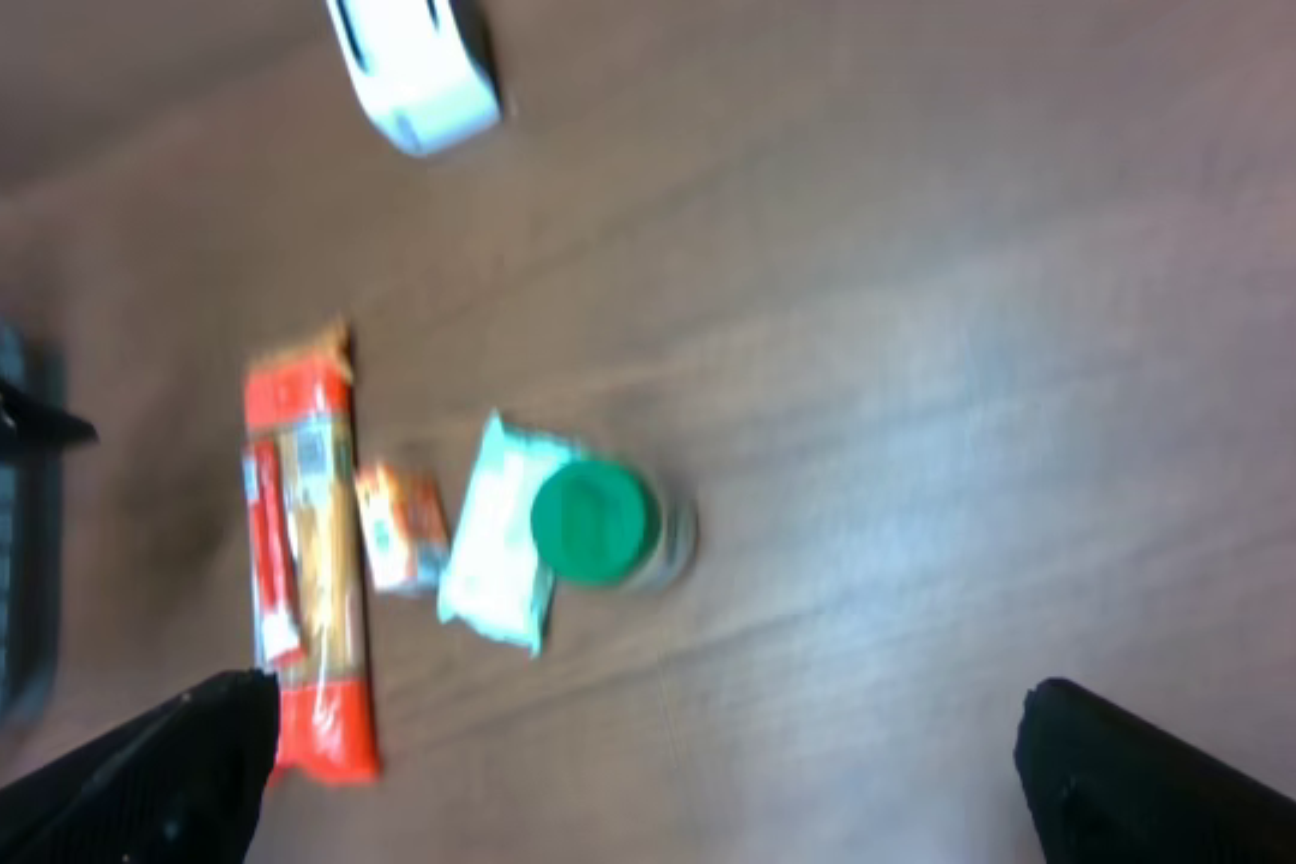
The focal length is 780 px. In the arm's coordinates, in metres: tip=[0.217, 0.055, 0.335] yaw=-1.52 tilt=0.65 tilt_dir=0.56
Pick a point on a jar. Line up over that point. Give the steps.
Jar: pixel (613, 524)
Going straight down, the gripper lands at: (879, 575)
Error right in the image ≈ -0.121 m
Error up in the image ≈ 0.026 m
Image right, in the arm's axes = (cos(yaw), sin(yaw)) = (cos(-1.52), sin(-1.52)) = (0.051, -0.999)
Image up, in the arm's axes = (-sin(yaw), cos(yaw)) = (0.999, 0.051)
Move = error right × image right + error up × image up = -0.121 × (0.051, -0.999) + 0.026 × (0.999, 0.051) = (0.020, 0.122) m
New position = tip + move = (0.217, 0.055) + (0.020, 0.122) = (0.237, 0.177) m
Distance to move = √(0.020² + 0.122²) = 0.124 m
Already lined up (within 0.02 m)? 0.124 ≥ 0.02, so no
